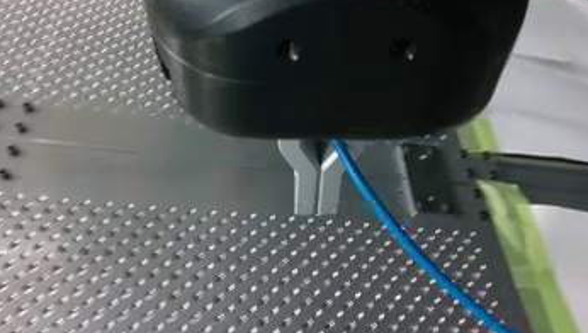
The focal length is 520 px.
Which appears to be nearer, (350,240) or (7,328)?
(7,328)

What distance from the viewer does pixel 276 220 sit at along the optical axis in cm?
52.0

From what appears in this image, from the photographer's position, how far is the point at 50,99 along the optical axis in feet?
1.829

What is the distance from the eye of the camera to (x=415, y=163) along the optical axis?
0.606 metres

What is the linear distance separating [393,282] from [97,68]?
1.340ft

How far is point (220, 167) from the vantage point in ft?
1.798

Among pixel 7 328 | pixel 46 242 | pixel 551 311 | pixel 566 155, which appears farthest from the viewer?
pixel 566 155

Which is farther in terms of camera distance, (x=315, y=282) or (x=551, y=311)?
(x=551, y=311)

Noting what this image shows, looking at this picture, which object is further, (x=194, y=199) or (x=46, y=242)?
(x=194, y=199)

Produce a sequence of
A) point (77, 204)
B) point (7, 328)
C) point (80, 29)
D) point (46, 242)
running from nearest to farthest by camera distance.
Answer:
1. point (7, 328)
2. point (46, 242)
3. point (77, 204)
4. point (80, 29)

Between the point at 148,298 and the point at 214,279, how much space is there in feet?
0.197

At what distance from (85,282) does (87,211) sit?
0.074 metres

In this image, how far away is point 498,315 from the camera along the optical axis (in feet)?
1.672

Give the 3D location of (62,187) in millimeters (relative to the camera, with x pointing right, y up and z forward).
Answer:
(-224, -21, 493)

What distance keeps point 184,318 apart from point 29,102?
0.294 m

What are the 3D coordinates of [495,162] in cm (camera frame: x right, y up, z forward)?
(24.6, 0.5, 64.2)

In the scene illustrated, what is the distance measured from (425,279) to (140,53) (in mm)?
422

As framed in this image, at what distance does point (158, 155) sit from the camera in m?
0.541

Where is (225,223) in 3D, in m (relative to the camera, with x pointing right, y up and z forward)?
(-0.068, -0.056, 0.507)

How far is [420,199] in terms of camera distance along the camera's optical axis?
1.878ft

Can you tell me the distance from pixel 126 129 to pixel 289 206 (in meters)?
0.195

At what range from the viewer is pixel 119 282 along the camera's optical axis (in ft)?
1.466

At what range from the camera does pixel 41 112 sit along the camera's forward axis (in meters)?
0.544
